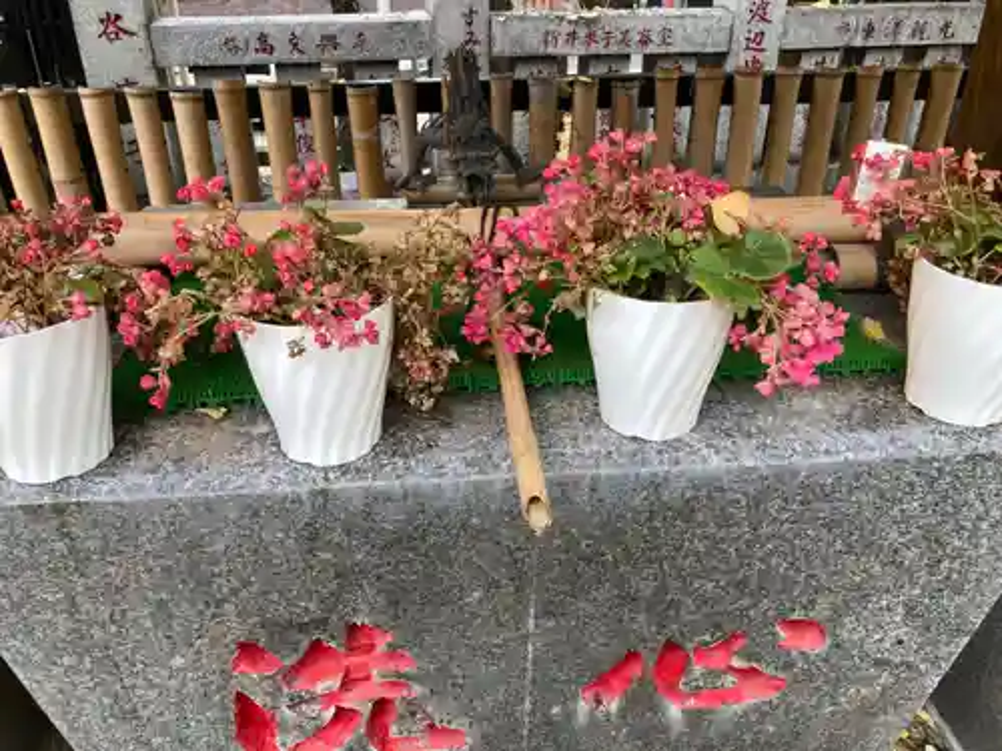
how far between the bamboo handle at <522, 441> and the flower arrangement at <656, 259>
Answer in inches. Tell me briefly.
From the bamboo handle at <522, 441> to the flower arrangement at <656, 259> it is 8 in.

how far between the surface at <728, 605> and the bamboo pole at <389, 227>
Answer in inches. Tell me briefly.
From the surface at <728, 605> to the bamboo pole at <389, 227> it is 21 in.

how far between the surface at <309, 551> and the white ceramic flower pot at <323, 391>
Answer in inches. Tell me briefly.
From the surface at <309, 551> to the white ceramic flower pot at <323, 391> it is 7 in.

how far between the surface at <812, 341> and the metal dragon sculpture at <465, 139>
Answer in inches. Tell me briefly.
From the surface at <812, 341> to the metal dragon sculpture at <465, 139> it is 25 in.

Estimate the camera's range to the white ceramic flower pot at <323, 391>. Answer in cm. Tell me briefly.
The camera sees the white ceramic flower pot at <323, 391> at a depth of 106 cm.

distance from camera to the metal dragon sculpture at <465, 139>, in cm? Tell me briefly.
The metal dragon sculpture at <465, 139> appears at a camera distance of 150 cm.

